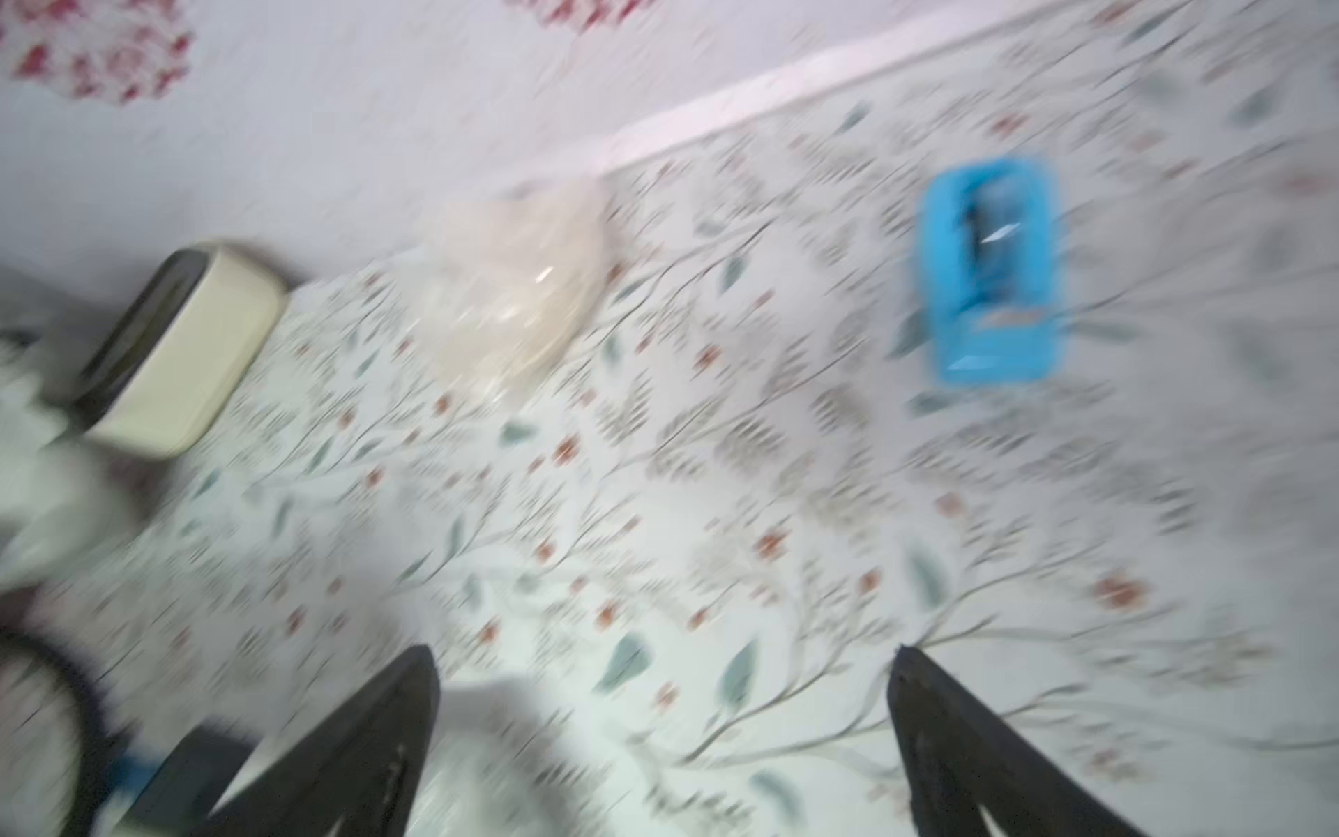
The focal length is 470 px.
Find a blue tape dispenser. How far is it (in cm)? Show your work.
Pixel: (987, 210)
Edge pixels: (983, 162), (995, 383)
Size in the image = √((995 - 983)² + (383 - 162)²) = 221 px
True size ≈ 10.3 cm
Depth = focal length × true size / size in the image = 470 × 10.3 / 221 = 21.9 cm
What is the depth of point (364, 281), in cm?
47.5
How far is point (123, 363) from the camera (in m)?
0.436
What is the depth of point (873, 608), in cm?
21.6
